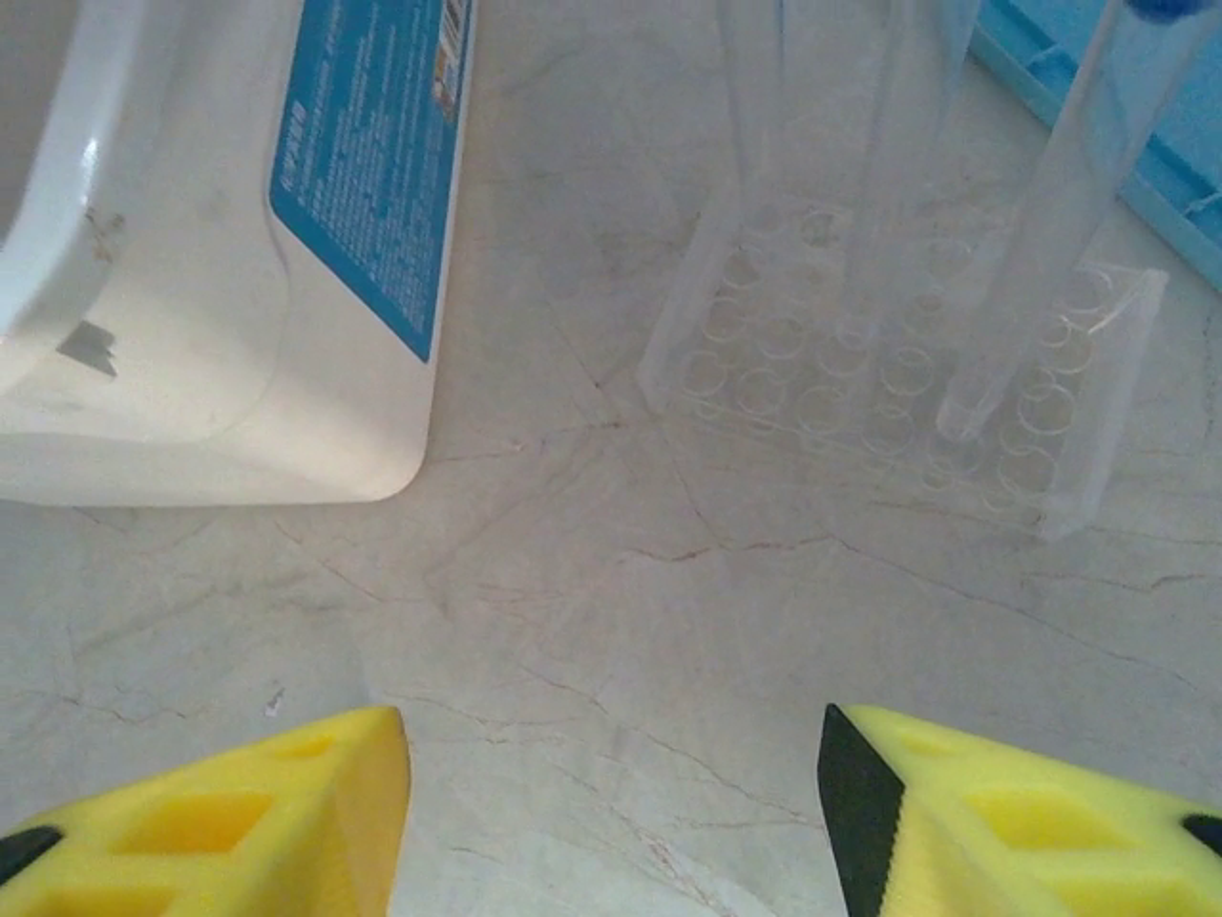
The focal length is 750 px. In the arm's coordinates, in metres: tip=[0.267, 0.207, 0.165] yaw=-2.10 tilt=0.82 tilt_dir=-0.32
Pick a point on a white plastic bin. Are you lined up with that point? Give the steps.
White plastic bin: at (231, 170)
Where the gripper would land if it went straight down: (718, 730)
Offset right in the image ≈ -0.089 m
Offset up in the image ≈ 0.118 m
Image right, in the arm's axes = (cos(yaw), sin(yaw)) = (cos(-2.10), sin(-2.10)) = (-0.505, -0.863)
Image up, in the arm's axes = (-sin(yaw), cos(yaw)) = (0.863, -0.505)
Move = offset right × image right + offset up × image up = -0.089 × (-0.505, -0.863) + 0.118 × (0.863, -0.505) = (0.147, 0.017) m
Goal = tip + move = (0.267, 0.207) + (0.147, 0.017) = (0.414, 0.224) m
Length of the move = √(0.147² + 0.017²) = 0.148 m
Lined up (within 0.02 m)? 0.148 ≥ 0.02, so no
